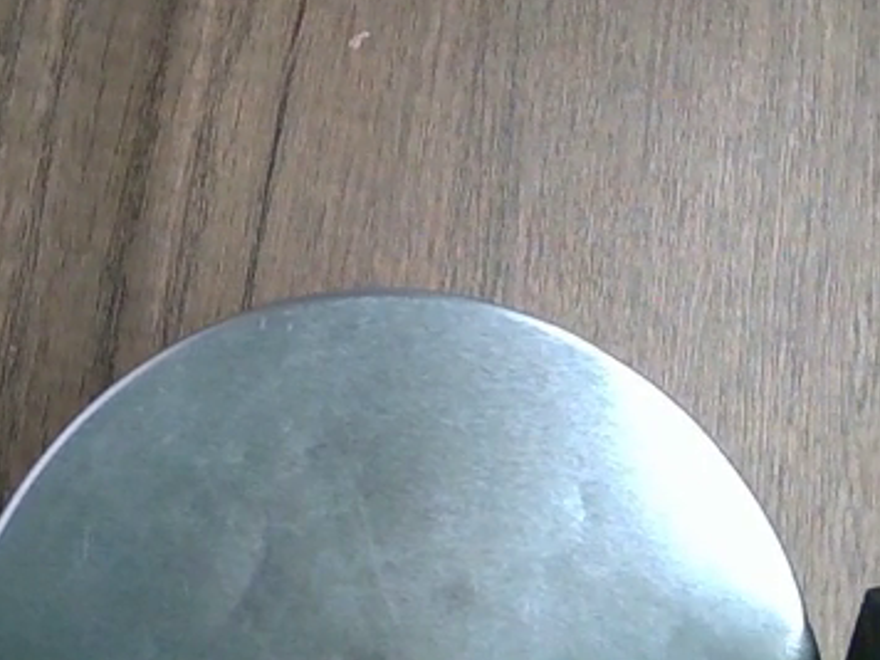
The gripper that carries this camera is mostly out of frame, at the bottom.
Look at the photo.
Determine the lateral and vertical displacement of the end effector required to align it with the round grey lid in the gripper frame. (in mm) Just the number. Use signs: + is left and down.

[+2, -11]

